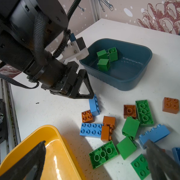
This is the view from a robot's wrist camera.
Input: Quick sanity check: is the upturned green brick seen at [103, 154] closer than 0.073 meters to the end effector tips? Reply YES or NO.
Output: NO
